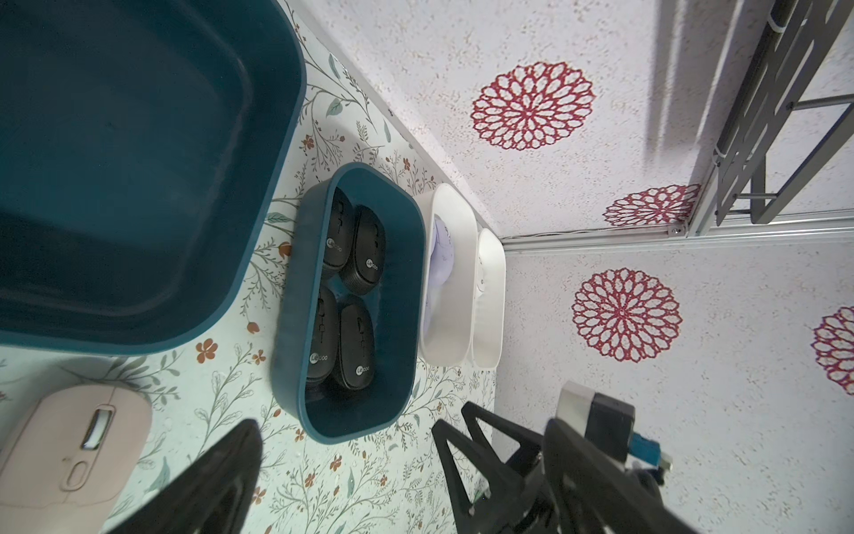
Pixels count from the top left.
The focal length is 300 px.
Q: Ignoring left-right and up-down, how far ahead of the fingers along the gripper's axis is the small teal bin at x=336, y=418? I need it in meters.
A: 0.144 meters
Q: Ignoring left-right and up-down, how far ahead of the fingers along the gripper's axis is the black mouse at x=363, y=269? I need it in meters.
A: 0.243 meters
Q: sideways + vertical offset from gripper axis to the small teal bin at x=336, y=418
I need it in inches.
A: Left: 2.8 inches, down: 7.1 inches
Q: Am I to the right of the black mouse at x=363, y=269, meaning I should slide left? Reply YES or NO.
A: YES
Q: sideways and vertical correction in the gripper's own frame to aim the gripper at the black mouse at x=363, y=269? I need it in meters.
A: Left: 0.050 meters, down: 0.072 meters
